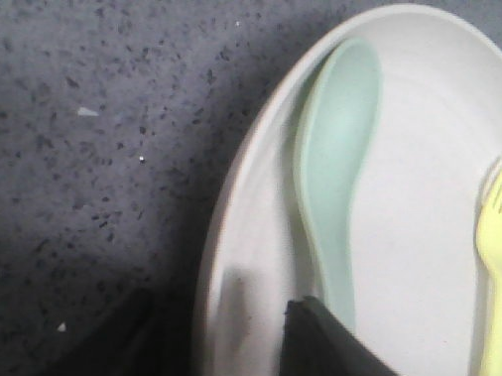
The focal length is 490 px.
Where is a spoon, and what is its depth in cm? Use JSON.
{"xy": [337, 169], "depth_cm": 15.3}
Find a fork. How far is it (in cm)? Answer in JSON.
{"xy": [499, 288], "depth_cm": 21.8}
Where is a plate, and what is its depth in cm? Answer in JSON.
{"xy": [434, 128], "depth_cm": 20.8}
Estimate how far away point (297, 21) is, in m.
0.175
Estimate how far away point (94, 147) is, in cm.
12.4
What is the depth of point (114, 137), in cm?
12.8
